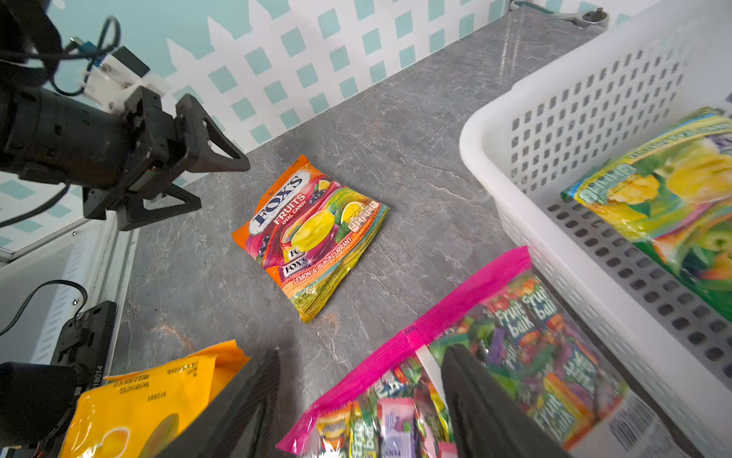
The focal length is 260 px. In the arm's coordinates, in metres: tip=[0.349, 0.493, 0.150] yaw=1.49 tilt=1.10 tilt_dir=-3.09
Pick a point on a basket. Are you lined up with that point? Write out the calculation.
Basket: at (606, 97)
Where the gripper would land, going straight down: (396, 390)
Gap right in the picture ≈ 0.193 m
Gap up in the picture ≈ 0.186 m
Picture right, in the arm's axes = (cos(yaw), sin(yaw)) = (cos(1.49), sin(1.49)) = (0.081, 0.997)
Picture up, in the arm's axes = (-sin(yaw), cos(yaw)) = (-0.997, 0.081)
Move = gap right × picture right + gap up × picture up = 0.193 × (0.081, 0.997) + 0.186 × (-0.997, 0.081) = (-0.170, 0.207) m
Goal = tip + move = (0.349, 0.493) + (-0.170, 0.207) = (0.179, 0.700) m
Distance to move = √((-0.170)² + 0.207²) = 0.268 m
Lined up (within 0.02 m)? 0.268 ≥ 0.02, so no
